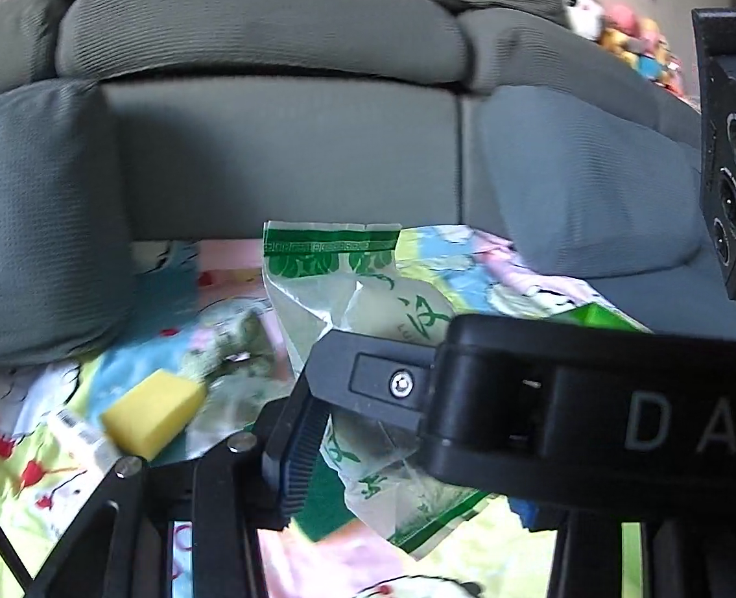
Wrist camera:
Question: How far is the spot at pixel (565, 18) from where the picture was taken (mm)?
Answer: 726 mm

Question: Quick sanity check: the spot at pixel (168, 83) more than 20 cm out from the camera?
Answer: yep

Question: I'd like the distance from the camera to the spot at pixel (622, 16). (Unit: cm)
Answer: 83.7 cm

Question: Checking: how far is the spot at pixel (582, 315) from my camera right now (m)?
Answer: 0.379 m

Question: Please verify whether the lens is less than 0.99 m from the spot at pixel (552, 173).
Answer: yep

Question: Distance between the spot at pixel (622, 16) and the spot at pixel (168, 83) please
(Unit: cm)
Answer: 130.6 cm

